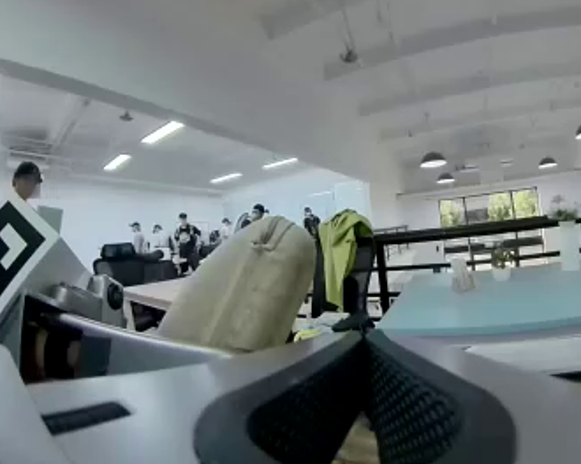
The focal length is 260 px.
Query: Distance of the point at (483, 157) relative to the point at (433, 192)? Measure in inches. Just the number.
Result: 70.2
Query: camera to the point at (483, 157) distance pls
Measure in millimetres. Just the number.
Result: 5864
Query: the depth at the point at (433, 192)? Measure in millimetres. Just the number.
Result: 6858
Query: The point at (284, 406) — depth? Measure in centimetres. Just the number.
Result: 7.3
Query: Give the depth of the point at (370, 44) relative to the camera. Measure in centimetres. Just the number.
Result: 317.7
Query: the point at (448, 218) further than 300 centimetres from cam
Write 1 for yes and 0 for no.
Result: 1
